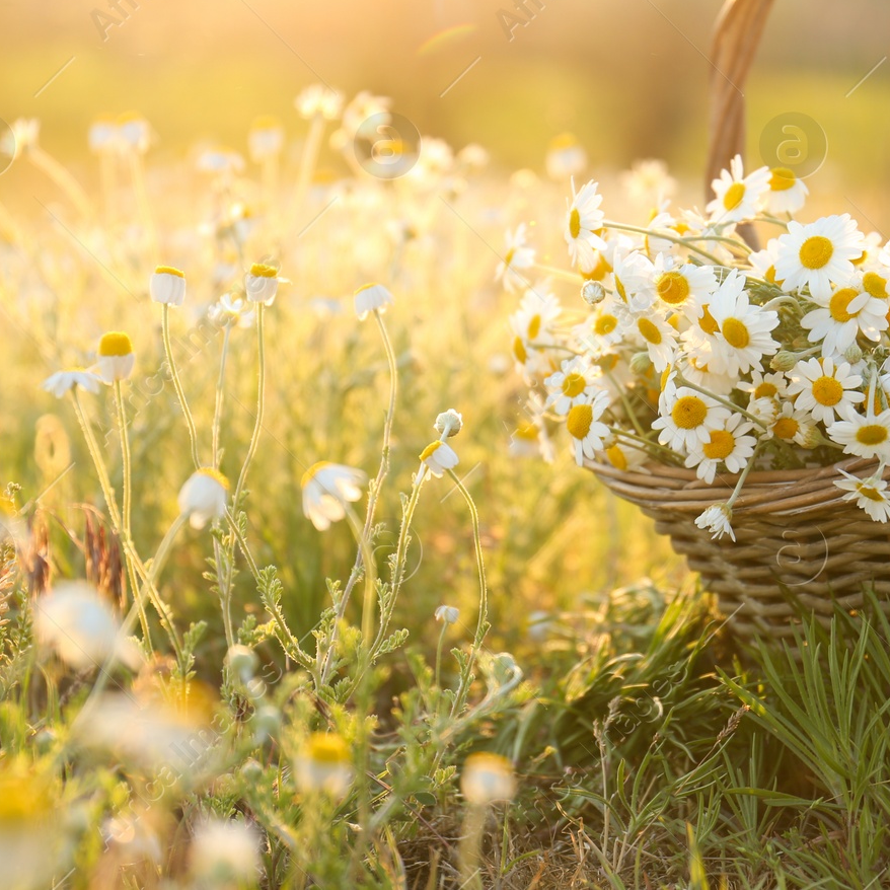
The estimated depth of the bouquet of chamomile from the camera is 54.9 cm.
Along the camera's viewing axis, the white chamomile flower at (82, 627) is 34.4 cm out.
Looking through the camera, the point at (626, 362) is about 57.8 cm away.
